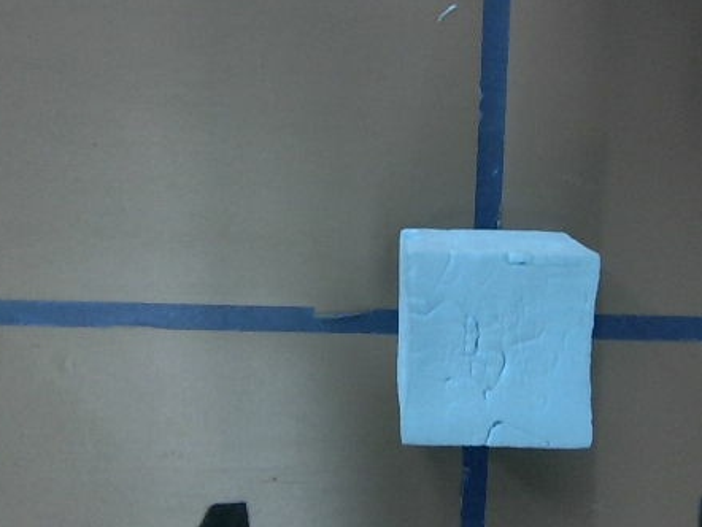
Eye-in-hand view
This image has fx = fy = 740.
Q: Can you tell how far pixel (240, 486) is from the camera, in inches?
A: About 11.6 in from the camera.
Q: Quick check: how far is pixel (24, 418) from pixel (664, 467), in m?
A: I'd say 0.249 m.
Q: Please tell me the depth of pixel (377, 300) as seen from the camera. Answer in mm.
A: 279 mm.
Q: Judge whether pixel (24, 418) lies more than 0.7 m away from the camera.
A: no
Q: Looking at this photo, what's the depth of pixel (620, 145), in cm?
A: Around 26.2 cm.
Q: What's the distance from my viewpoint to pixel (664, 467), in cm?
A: Looks like 28.1 cm.
